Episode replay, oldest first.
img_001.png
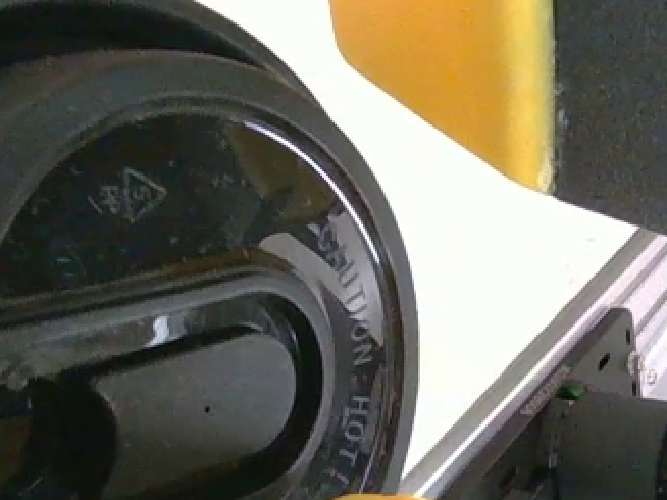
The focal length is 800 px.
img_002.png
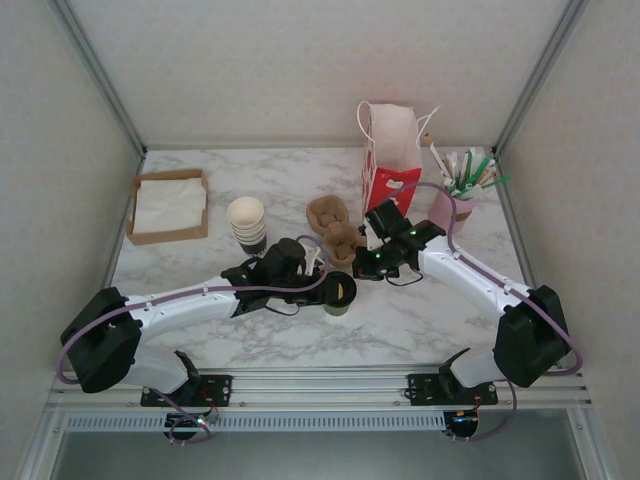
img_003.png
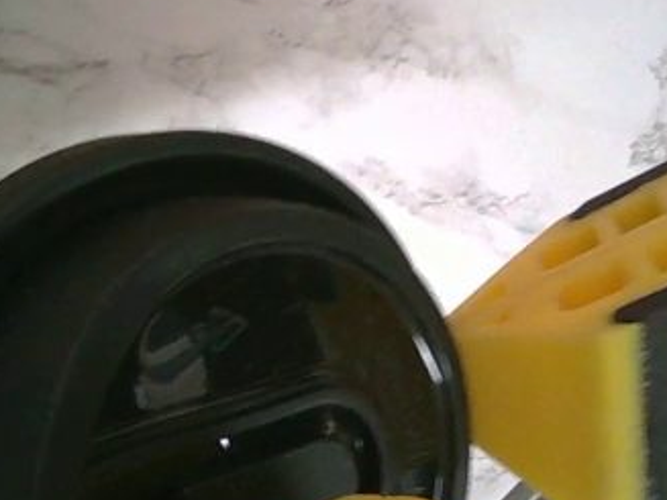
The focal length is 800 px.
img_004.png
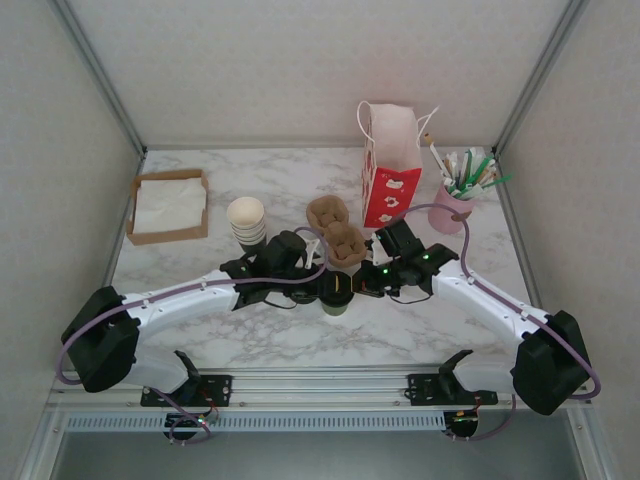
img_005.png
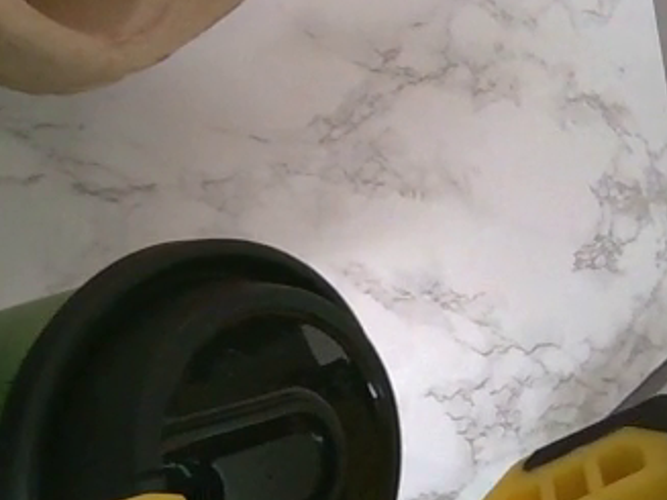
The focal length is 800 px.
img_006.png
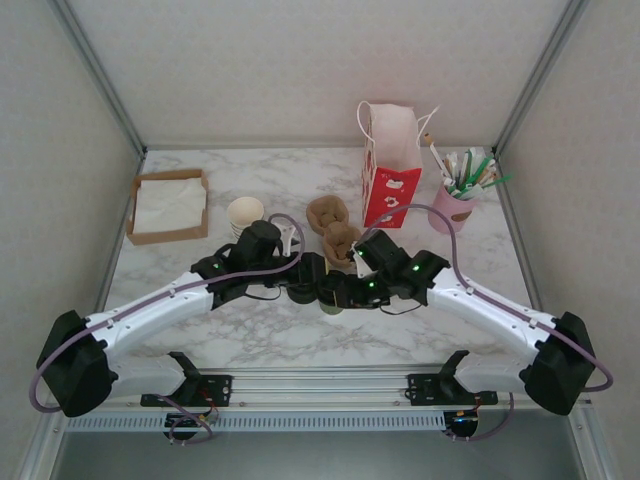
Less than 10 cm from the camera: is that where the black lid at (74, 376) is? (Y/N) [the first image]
Y.
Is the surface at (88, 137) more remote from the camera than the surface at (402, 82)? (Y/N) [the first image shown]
N.
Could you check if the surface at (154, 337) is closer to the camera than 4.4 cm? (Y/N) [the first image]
N.
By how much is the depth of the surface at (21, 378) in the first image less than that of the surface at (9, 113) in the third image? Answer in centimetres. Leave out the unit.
12.5
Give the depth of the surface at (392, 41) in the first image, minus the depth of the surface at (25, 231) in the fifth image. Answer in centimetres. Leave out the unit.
-14.5
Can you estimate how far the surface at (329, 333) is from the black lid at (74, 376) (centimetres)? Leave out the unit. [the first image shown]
3.4
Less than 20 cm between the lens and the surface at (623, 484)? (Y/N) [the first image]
N.
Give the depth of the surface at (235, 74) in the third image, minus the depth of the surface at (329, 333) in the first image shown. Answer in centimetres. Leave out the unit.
14.0
